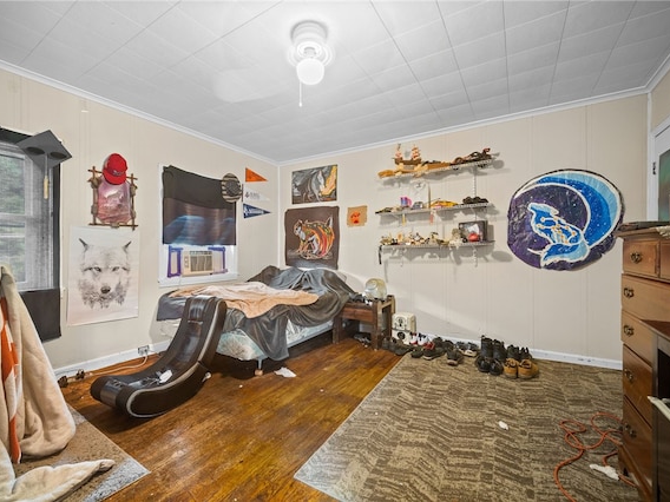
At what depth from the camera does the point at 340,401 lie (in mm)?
2341

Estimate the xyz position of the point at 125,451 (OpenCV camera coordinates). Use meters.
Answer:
(-1.25, 1.20, 1.69)

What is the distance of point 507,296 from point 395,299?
1349 millimetres

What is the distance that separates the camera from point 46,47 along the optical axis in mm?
2150

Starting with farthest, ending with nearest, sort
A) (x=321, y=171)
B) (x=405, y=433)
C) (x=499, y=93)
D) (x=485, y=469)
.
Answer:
(x=321, y=171), (x=499, y=93), (x=405, y=433), (x=485, y=469)

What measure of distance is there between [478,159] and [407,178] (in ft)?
3.04

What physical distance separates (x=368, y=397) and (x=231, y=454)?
3.70 feet

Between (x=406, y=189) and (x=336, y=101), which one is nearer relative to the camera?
(x=336, y=101)

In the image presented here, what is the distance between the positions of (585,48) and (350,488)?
3427 mm

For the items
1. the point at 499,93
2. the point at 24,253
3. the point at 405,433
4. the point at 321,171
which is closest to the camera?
the point at 405,433

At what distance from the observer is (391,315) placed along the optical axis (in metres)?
3.96

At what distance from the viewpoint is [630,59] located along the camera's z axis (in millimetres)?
2433

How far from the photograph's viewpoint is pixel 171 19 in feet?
6.24

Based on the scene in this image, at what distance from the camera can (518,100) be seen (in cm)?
309

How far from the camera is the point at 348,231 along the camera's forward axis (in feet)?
14.7

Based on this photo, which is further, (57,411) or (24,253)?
(24,253)

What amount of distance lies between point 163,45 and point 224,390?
9.14 ft

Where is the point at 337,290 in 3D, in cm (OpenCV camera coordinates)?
(3, 54, 399)

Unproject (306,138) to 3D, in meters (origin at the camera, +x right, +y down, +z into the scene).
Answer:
(-0.41, -1.54, 3.98)

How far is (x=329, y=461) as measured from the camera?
166 centimetres

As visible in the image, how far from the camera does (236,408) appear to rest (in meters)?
2.20

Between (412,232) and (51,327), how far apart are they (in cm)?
400

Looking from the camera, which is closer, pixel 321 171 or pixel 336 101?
pixel 336 101
